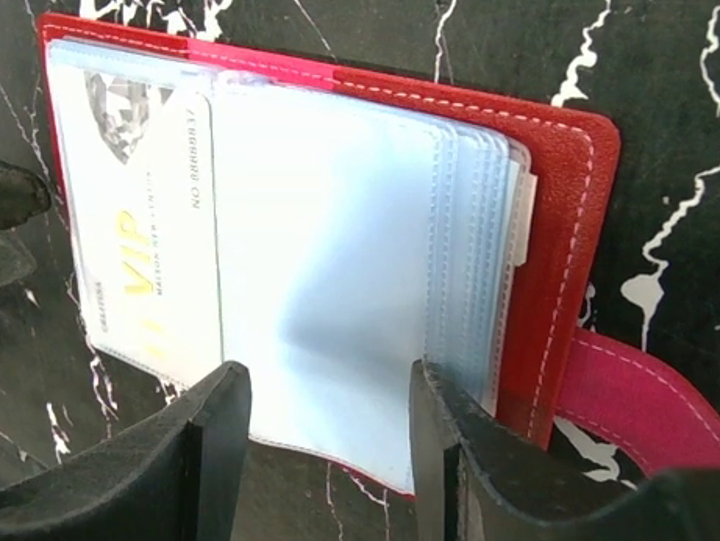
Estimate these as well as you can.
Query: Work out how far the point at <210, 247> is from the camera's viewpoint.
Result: 6.9 inches
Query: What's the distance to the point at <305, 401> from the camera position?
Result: 6.9 inches
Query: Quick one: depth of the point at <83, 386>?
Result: 10.2 inches
